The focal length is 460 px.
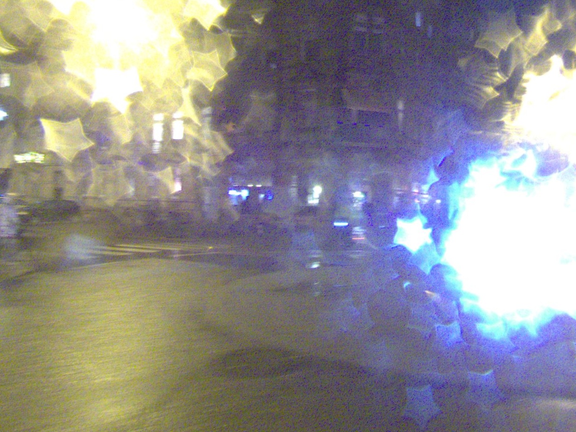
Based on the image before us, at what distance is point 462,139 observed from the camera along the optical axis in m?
37.9

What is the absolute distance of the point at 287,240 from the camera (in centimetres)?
1852

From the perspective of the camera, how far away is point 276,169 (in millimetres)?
25927

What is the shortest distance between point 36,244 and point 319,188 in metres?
14.3

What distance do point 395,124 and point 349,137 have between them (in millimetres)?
4166

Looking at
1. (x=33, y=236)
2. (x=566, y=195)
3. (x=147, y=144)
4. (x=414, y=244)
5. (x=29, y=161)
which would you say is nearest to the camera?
(x=33, y=236)

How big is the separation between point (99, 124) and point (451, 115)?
2668 centimetres

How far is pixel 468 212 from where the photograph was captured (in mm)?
23987

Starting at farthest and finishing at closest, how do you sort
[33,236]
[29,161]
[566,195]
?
1. [29,161]
2. [566,195]
3. [33,236]

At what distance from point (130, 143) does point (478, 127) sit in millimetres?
30712

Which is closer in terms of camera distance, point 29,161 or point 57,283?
point 57,283

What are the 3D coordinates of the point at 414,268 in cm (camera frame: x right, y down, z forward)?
(264, 106, 943)

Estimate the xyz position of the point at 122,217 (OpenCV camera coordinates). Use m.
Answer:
(-8.14, 0.04, 23.94)

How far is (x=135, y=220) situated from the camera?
82.6 ft

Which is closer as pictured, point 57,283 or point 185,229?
point 57,283

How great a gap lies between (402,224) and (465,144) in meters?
17.7

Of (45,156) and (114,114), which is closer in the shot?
(114,114)

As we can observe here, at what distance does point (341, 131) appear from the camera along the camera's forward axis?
2311 centimetres

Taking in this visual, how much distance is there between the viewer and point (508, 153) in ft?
178

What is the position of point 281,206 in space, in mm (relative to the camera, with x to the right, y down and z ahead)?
(-315, -500, 25837)

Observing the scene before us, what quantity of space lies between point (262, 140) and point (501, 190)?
123 ft

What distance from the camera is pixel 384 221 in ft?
78.0

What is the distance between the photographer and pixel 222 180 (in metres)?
28.5
